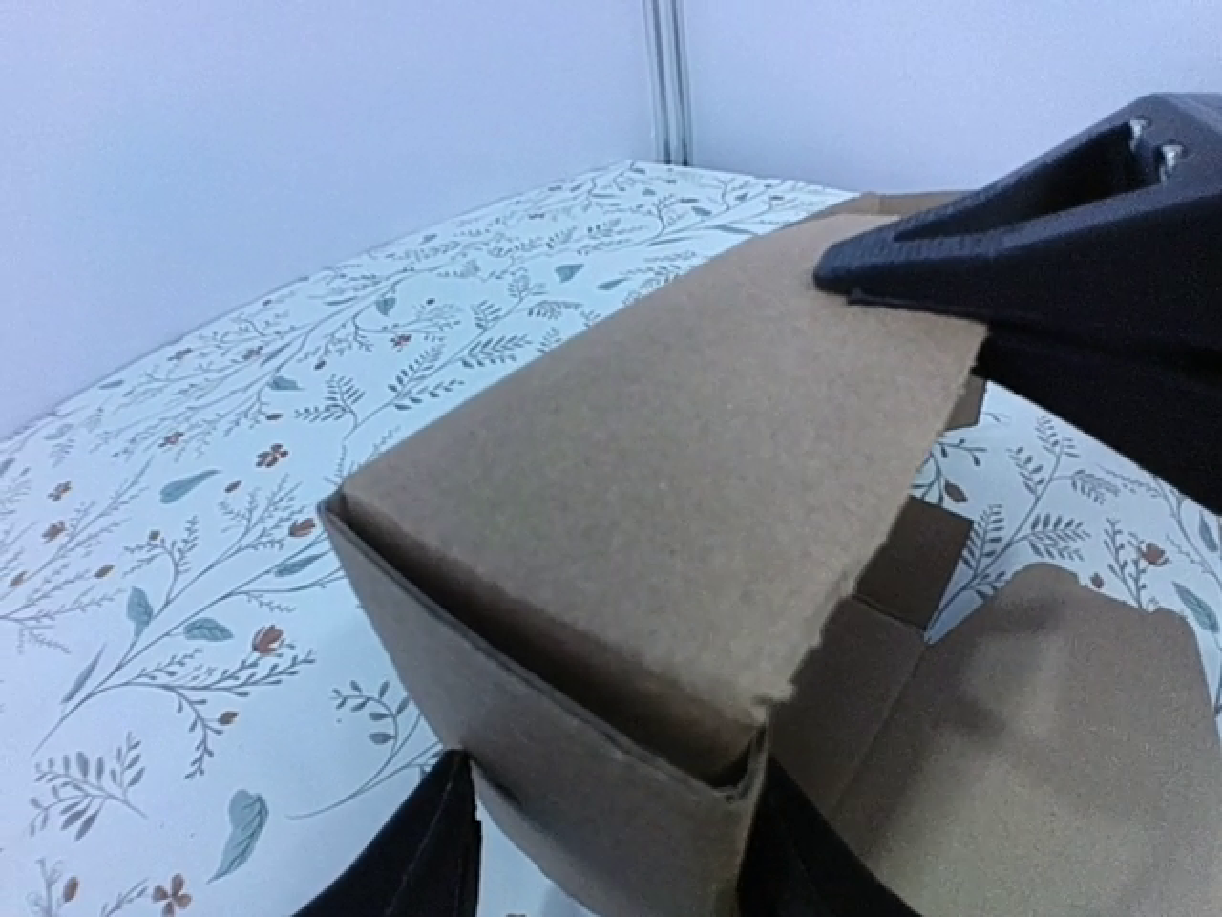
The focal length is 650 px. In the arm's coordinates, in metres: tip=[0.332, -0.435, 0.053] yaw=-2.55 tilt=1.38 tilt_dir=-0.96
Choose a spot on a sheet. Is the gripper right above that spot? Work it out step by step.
Sheet: at (214, 734)
Going straight down, the gripper lands at: (607, 785)
Offset right in the picture ≈ -0.120 m
Offset up in the picture ≈ 0.031 m
Picture right, in the arm's axes = (cos(yaw), sin(yaw)) = (cos(-2.55), sin(-2.55)) = (-0.830, -0.558)
Picture up, in the arm's axes = (-sin(yaw), cos(yaw)) = (0.558, -0.830)
Move = offset right * picture right + offset up * picture up = -0.120 * (-0.830, -0.558) + 0.031 * (0.558, -0.830) = (0.117, 0.041) m
Target = tip + move = (0.332, -0.435) + (0.117, 0.041) = (0.449, -0.394) m
Length of the move = sqrt(0.117^2 + 0.041^2) = 0.124 m
Lined up (within 0.02 m)? 0.124 >= 0.02, so no
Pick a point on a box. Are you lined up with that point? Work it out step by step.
Box: at (652, 568)
Going straight down, the gripper lands at: (607, 785)
Offset right in the picture ≈ 0.008 m
Offset up in the picture ≈ -0.002 m
Picture right, in the arm's axes = (cos(yaw), sin(yaw)) = (cos(-2.55), sin(-2.55)) = (-0.830, -0.558)
Picture up, in the arm's axes = (-sin(yaw), cos(yaw)) = (0.558, -0.830)
Move = offset right * picture right + offset up * picture up = 0.008 * (-0.830, -0.558) + (-0.002) * (0.558, -0.830) = (-0.008, -0.003) m
Target = tip + move = (0.332, -0.435) + (-0.008, -0.003) = (0.324, -0.438) m
Length of the move = sqrt((-0.008)^2 + (-0.003)^2) = 0.009 m
Lined up (within 0.02 m)? 0.009 < 0.02, so yes
